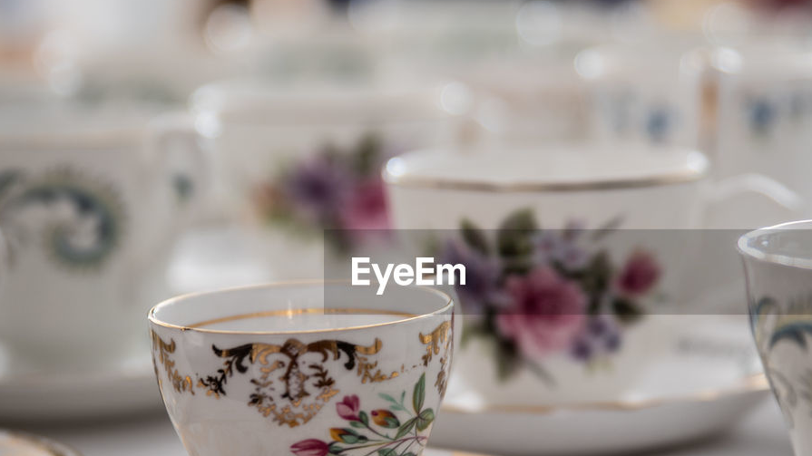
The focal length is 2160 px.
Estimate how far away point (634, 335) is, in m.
0.632
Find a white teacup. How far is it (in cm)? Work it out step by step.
Position in the image: (571, 257)
Endpoints: (420, 253), (789, 211)
Apparent size = √((789 - 420)² + (253 - 211)²) = 371 px
Physical size ≈ 10.8 cm
Distance = focal length × physical size / apparent size = 2160 × 10.8 / 371 = 62.9 cm
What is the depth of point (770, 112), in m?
0.759
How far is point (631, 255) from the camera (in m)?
0.624
